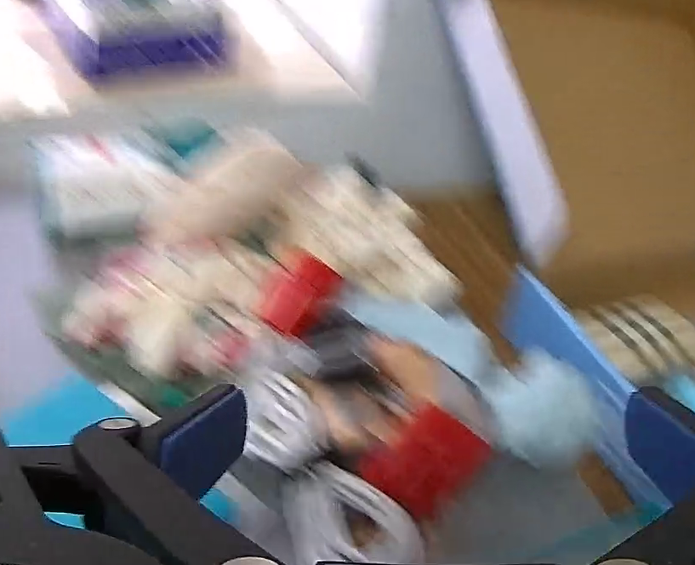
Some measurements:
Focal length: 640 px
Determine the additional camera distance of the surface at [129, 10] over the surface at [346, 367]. 0.159 m
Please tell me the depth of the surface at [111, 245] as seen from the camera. 0.379 m
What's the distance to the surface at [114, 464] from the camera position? 0.086 m
